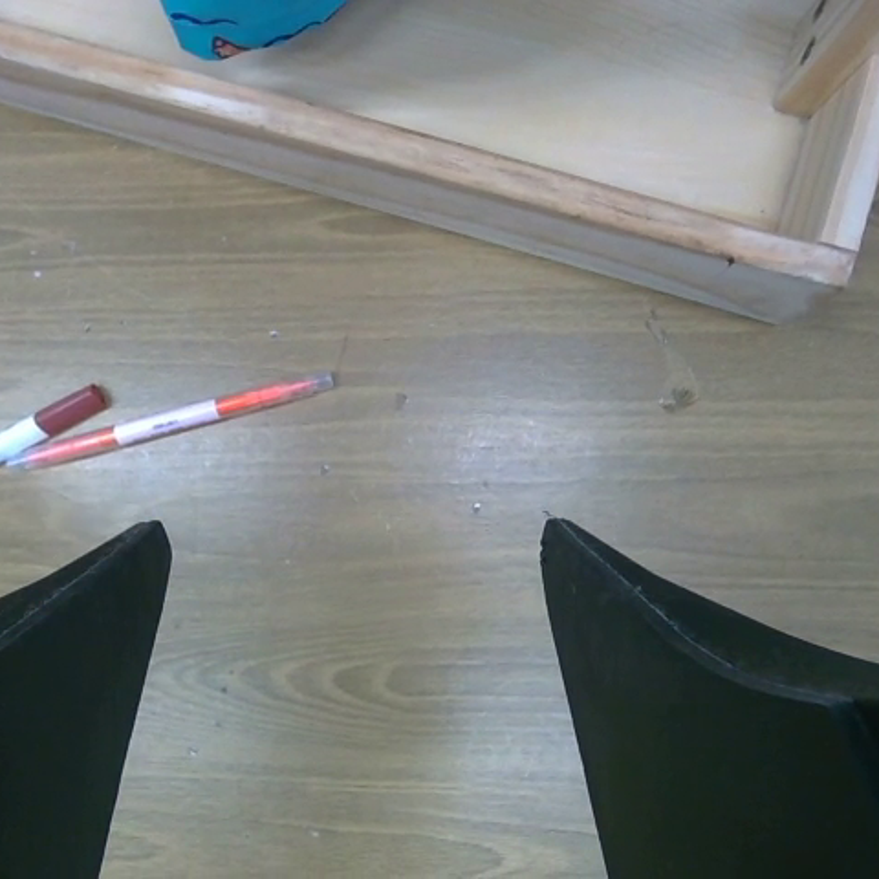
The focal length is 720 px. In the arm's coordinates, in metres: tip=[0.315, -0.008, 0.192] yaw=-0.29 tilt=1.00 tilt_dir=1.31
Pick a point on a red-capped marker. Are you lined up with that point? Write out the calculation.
Red-capped marker: pixel (85, 403)
Where the gripper would land if lowered straight down: (390, 538)
Gap right in the picture ≈ -0.140 m
Gap up in the picture ≈ 0.064 m
Picture right, in the arm's axes = (cos(yaw), sin(yaw)) = (cos(-0.29), sin(-0.29)) = (0.958, -0.286)
Picture up, in the arm's axes = (-sin(yaw), cos(yaw)) = (0.286, 0.958)
Move = gap right × picture right + gap up × picture up = -0.140 × (0.958, -0.286) + 0.064 × (0.286, 0.958) = (-0.116, 0.101) m
Target = tip + move = (0.315, -0.008) + (-0.116, 0.101) = (0.199, 0.093) m
Length of the move = √((-0.116)² + 0.101²) = 0.154 m
Lined up (within 0.02 m)? 0.154 ≥ 0.02, so no
